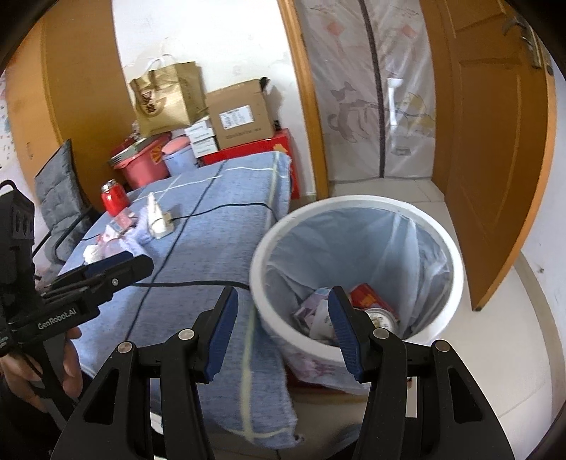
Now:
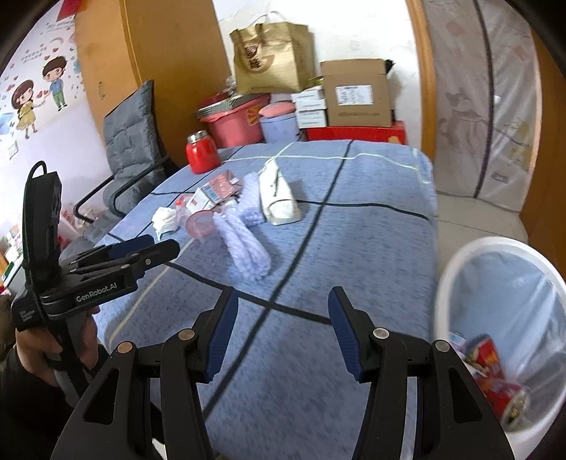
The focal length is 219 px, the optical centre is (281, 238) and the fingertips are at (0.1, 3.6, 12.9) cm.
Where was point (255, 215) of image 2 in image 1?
[146, 235]
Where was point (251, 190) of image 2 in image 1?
[142, 219]
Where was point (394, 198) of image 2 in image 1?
[238, 197]
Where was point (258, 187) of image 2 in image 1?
[147, 215]
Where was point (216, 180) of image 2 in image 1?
[119, 217]
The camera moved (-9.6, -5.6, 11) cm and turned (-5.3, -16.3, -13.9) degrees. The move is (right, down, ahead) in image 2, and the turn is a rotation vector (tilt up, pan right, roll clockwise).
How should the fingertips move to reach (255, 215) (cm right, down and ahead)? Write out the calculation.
Match in image 1: (146, 235)
Lens distortion: too large to triangulate
Estimated depth ≈ 27.8 cm
Right of the camera = (x − centre x) × depth ÷ focal length = (255 − 281) × 27.8 ÷ 219 = -3.3 cm
Down from the camera = (y − centre y) × depth ÷ focal length = (215 − 238) × 27.8 ÷ 219 = -2.9 cm
From the fingertips = (right, down, depth) − fingertips = (-3.3, -2.9, 27.8) − (0.1, 3.6, 12.9) = (-3.4, -6.5, 14.9) cm
If I closed now, would that point be between the fingertips? no
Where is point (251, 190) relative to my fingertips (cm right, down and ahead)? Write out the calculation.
Match in image 1: (142, 219)
Lens distortion: too large to triangulate
Estimated depth ≈ 30.0 cm
Right of the camera = (x − centre x) × depth ÷ focal length = (251 − 281) × 30.0 ÷ 219 = -4.1 cm
Down from the camera = (y − centre y) × depth ÷ focal length = (190 − 238) × 30.0 ÷ 219 = -6.6 cm
From the fingertips = (right, down, depth) − fingertips = (-4.1, -6.6, 30.0) − (0.1, 3.6, 12.9) = (-4.2, -10.2, 17.1) cm
If I closed now, would that point be between the fingertips? no
